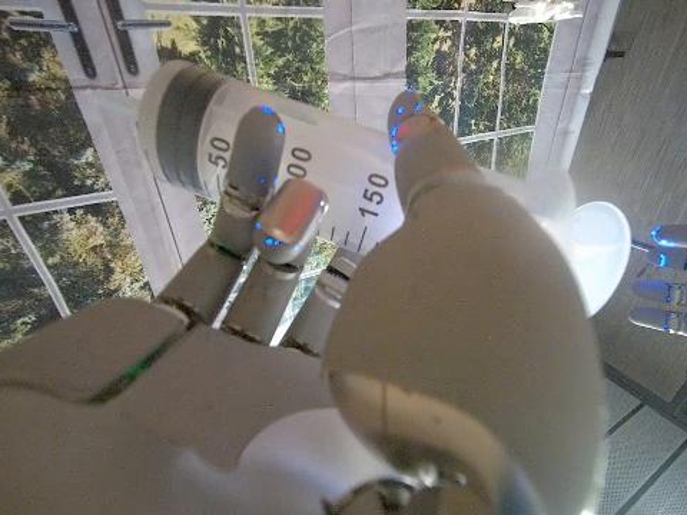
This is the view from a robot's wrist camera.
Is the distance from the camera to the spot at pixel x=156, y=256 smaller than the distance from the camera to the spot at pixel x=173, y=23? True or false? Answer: false
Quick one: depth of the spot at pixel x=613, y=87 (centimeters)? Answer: roughly 152.7cm
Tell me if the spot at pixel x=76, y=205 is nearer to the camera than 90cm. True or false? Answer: true
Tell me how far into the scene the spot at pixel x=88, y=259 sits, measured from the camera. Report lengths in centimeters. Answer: roughly 46.7cm
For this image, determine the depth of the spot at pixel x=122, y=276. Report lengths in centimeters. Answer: roughly 49.5cm
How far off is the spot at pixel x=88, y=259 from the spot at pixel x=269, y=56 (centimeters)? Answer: roughly 37.5cm
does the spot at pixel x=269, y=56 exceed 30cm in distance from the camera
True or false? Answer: true
